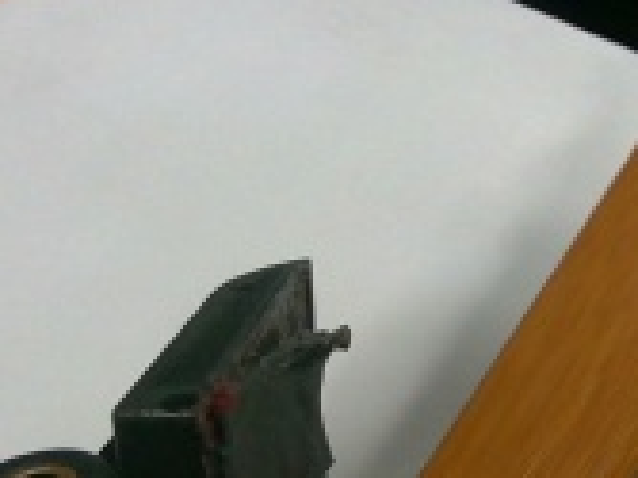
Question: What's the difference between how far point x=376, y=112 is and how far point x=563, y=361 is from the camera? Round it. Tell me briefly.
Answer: Approximately 13 inches.

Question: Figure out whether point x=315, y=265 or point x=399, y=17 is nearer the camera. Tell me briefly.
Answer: That's point x=315, y=265.

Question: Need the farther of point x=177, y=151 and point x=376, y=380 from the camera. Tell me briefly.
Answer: That's point x=177, y=151.

